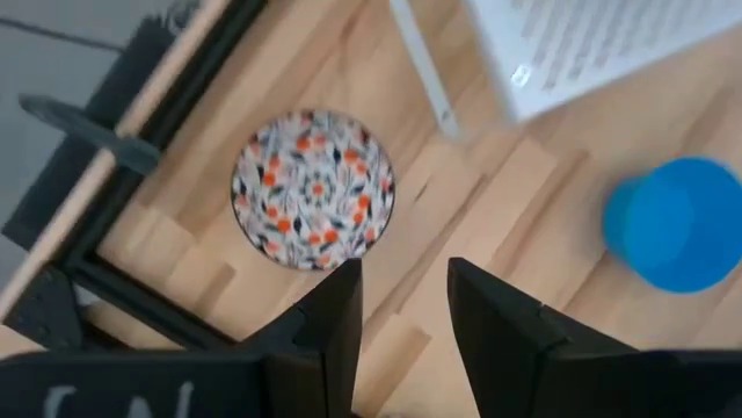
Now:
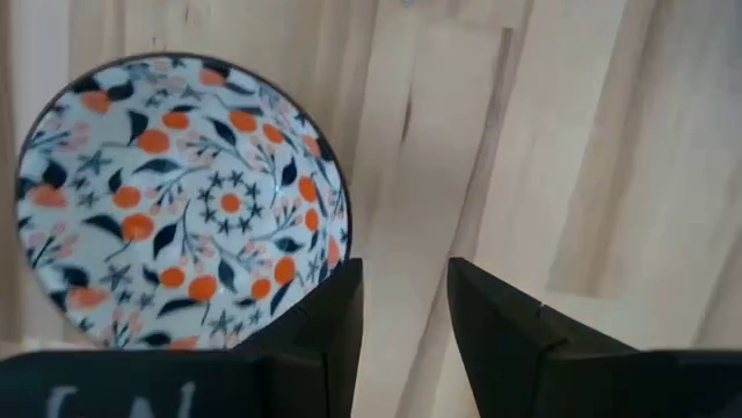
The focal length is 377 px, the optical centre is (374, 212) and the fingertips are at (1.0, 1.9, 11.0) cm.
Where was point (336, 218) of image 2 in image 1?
[379, 221]
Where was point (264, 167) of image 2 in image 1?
[345, 181]
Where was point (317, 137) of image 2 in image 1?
[390, 183]
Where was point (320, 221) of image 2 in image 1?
[364, 220]
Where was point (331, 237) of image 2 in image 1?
[370, 228]
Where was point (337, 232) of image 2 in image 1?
[377, 226]
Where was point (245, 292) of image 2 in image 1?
[304, 237]
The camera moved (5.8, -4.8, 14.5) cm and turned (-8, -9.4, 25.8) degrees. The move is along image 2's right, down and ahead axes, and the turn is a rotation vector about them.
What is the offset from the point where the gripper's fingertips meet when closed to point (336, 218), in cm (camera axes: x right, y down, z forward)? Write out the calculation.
In image 1: (379, 221)
Lens distortion: small
With the camera's turn undone = (379, 221) rotated by (8, 9.4, -25.8) degrees = (431, 152)
Disparity in x = 431 − 336 = 95 px
Pixels from centre = 431 − 374 = 57 px
Depth = (focal length × move right − pixels from centre × move ahead) ÷ disparity = (377 × 5.8 − 57 × 14.5) ÷ 95 = (2186.6 − 826.5) ÷ 95 = 1360.1 ÷ 95 = 14.3 cm
Right of the camera = (x − centre x) × depth ÷ focal length = (336 − 374) × 14.3 ÷ 377 = -1.4 cm
Down from the camera = (y − centre y) × depth ÷ focal length = (218 − 212) × 14.3 ÷ 377 = 0.2 cm
From the fingertips = (right, down, depth) − fingertips = (-1.4, 0.2, 14.3) − (1.0, 1.9, 11.0) = (-2.4, -1.7, 3.3) cm
Would closing now pinch that exact spot? no
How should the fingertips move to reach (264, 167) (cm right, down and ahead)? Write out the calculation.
In image 1: (345, 181)
Lens distortion: small
With the camera's turn undone = (345, 181) rotated by (8, 9.4, -25.8) degrees = (382, 131)
Disparity in x = 382 − 264 = 118 px
Pixels from centre = 382 − 374 = 8 px
Depth = (focal length × move right − pixels from centre × move ahead) ÷ disparity = (377 × 5.8 − 8 × 14.5) ÷ 118 = (2186.6 − 116) ÷ 118 = 2070.6 ÷ 118 = 17.5 cm
Right of the camera = (x − centre x) × depth ÷ focal length = (264 − 374) × 17.5 ÷ 377 = -5.1 cm
Down from the camera = (y − centre y) × depth ÷ focal length = (167 − 212) × 17.5 ÷ 377 = -2.1 cm
From the fingertips = (right, down, depth) − fingertips = (-5.1, -2.1, 17.5) − (1.0, 1.9, 11.0) = (-6.1, -4.0, 6.5) cm
Would closing now pinch that exact spot? no
